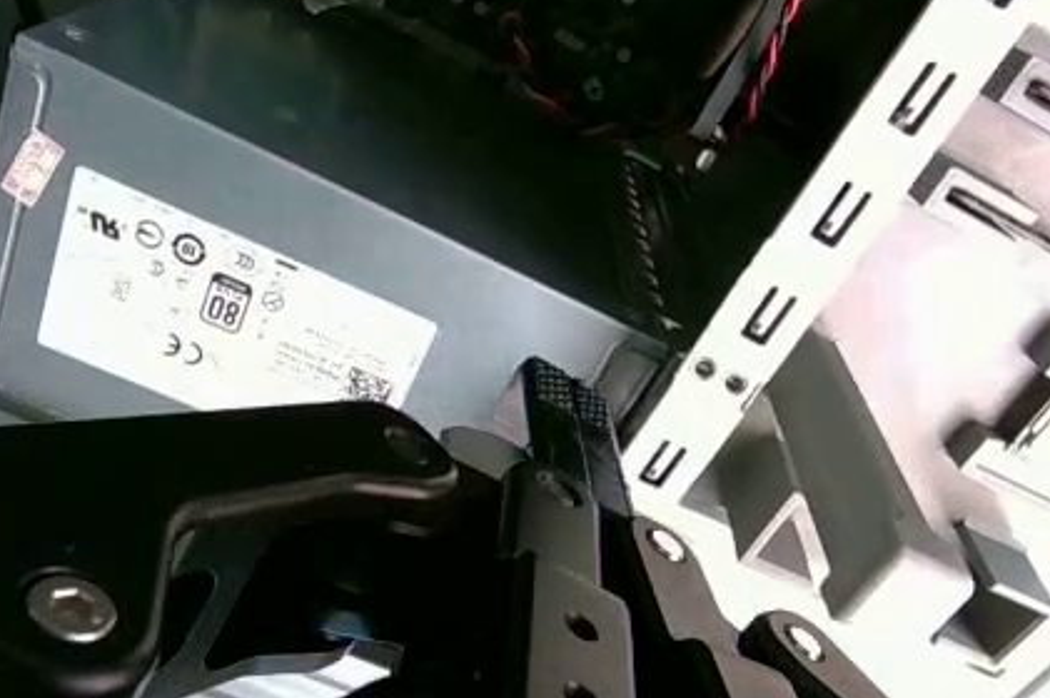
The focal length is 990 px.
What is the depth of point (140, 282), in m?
0.205
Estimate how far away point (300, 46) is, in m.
0.252
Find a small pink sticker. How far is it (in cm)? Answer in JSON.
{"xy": [31, 170], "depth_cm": 19.2}
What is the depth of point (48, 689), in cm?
6.7
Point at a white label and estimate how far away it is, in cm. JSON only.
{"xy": [163, 300], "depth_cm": 20.7}
